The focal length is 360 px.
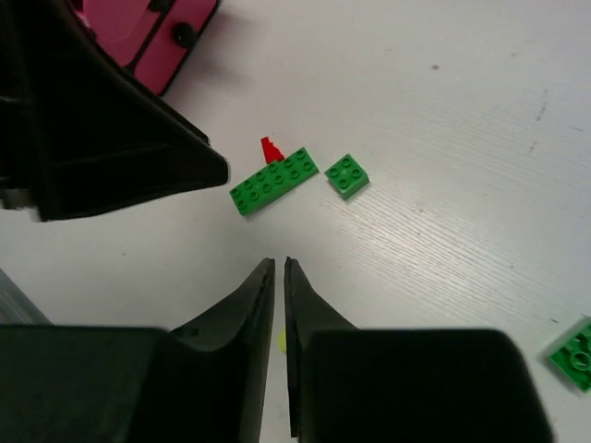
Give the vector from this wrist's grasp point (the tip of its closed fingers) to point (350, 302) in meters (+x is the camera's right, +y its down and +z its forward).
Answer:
(0.059, 0.055, 0.197)

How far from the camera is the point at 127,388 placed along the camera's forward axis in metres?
0.03

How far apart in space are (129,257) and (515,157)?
17.09 inches

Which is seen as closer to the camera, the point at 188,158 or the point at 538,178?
the point at 188,158

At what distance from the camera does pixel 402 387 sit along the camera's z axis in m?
0.03

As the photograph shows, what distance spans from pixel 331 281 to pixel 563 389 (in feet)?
0.67

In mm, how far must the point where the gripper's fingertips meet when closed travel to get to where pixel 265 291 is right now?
42

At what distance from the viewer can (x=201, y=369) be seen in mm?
42

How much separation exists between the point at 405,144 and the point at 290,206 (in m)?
0.14

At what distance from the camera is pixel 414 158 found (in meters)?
0.36

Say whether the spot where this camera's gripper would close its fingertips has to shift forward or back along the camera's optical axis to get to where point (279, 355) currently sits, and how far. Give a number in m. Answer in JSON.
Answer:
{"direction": "back", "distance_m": 0.108}

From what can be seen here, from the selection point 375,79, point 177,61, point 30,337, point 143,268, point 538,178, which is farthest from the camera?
point 177,61

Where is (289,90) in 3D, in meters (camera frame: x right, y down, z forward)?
(-0.008, -0.162, 0.430)

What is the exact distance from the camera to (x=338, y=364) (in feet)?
0.10

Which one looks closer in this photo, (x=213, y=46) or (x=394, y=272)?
(x=394, y=272)

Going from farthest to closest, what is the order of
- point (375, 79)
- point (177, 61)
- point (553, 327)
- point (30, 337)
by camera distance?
point (177, 61), point (375, 79), point (553, 327), point (30, 337)

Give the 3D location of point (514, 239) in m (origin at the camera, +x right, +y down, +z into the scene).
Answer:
(0.194, 0.011, 0.317)

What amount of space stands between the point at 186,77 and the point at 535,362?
1.654 ft

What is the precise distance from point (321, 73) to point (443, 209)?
21.2cm

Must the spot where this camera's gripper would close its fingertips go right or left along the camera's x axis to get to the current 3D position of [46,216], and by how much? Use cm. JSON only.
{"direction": "left", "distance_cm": 9.5}

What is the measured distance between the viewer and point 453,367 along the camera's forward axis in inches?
1.26

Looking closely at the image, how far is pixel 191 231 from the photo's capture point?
1.385 feet

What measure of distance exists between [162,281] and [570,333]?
0.40 m

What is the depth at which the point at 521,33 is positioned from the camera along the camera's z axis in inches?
14.22

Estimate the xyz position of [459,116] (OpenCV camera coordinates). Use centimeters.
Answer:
(16.4, -11.1, 35.9)

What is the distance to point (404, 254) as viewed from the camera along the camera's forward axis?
1.124ft

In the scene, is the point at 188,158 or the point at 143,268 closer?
the point at 188,158
